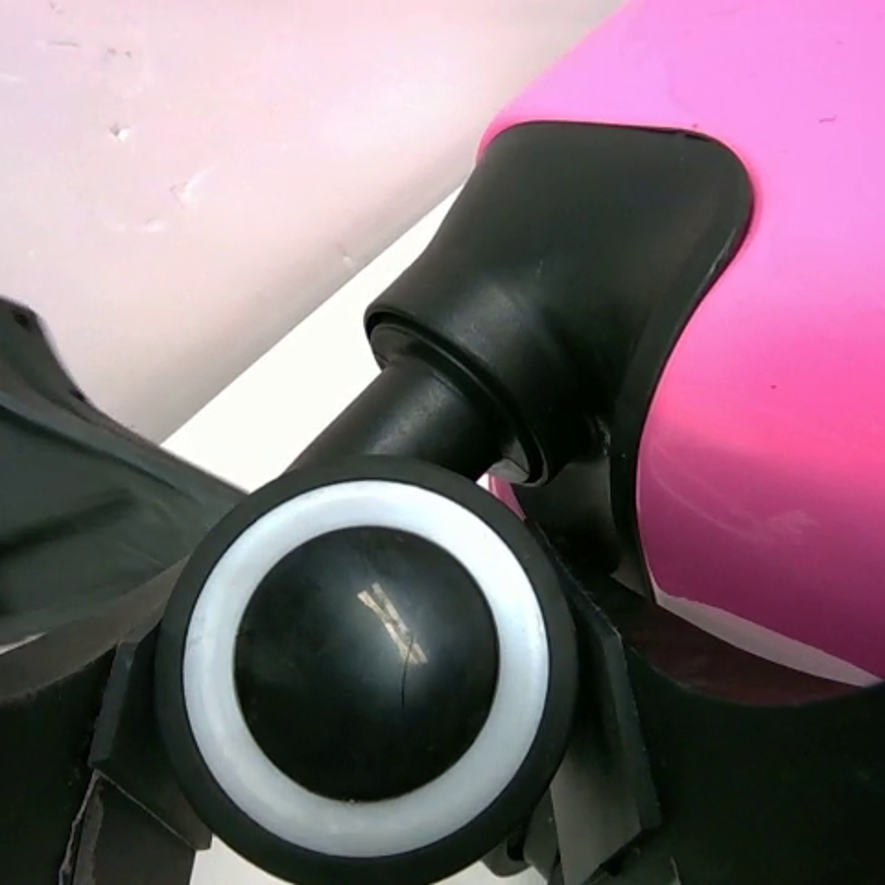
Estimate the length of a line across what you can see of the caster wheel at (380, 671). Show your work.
True size ≈ 5.2 cm
Endpoints: (157, 671), (574, 671)
Size in pixels = 574 - 157 = 417 px
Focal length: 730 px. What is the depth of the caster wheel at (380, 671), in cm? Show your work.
Distance = focal length · true size / size in pixels = 730 · 5.2 / 417 = 9.1 cm
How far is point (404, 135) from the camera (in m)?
0.64
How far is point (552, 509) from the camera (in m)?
0.13
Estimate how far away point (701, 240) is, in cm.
9.9
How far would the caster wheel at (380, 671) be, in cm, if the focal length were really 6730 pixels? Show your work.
Distance = focal length · true size / size in pixels = 6730 · 5.2 / 417 = 83.9 cm
